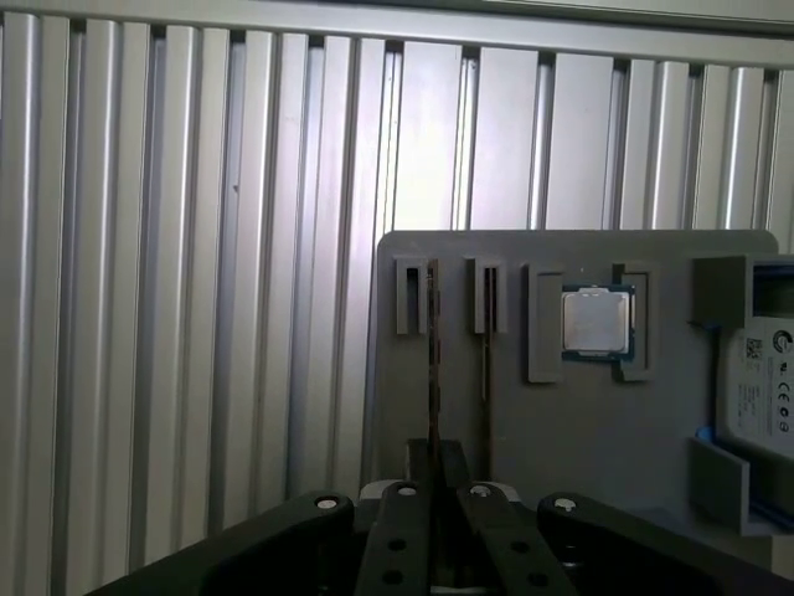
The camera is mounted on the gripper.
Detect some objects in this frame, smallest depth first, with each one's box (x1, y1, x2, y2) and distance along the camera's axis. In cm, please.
1. computer processor chip: [562, 286, 634, 360], 23.7 cm
2. gray plastic tray: [372, 231, 777, 550], 24.8 cm

